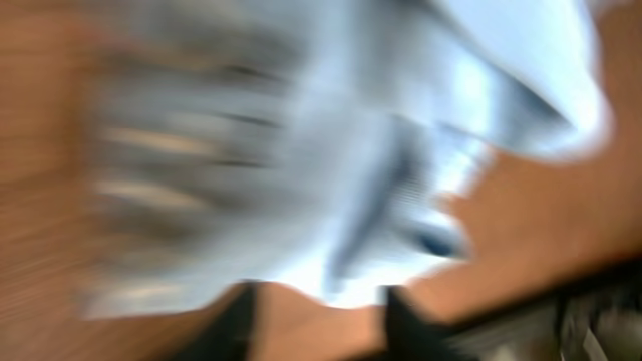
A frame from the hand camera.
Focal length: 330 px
What distance separates the surface at (17, 235) from the camera (cm)? Answer in JSON.
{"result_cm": 17.4}
what's the real distance the surface at (537, 30) to the surface at (129, 81)
I need it in cm. Answer in JSON.
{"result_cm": 20.6}
Which sits further from the lens, the surface at (21, 221) or the surface at (520, 183)? Answer in JSON.
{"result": "surface at (520, 183)"}
Does the surface at (595, 274) appear closer to the camera than the surface at (129, 81) in this picture? Answer in JSON.
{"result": false}
What's the camera depth reading for the surface at (537, 30) (cm)? Answer in JSON.
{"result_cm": 17.3}
What is the distance between the camera and the surface at (59, 257) (cm)? Answer in JSON.
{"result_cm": 18.8}
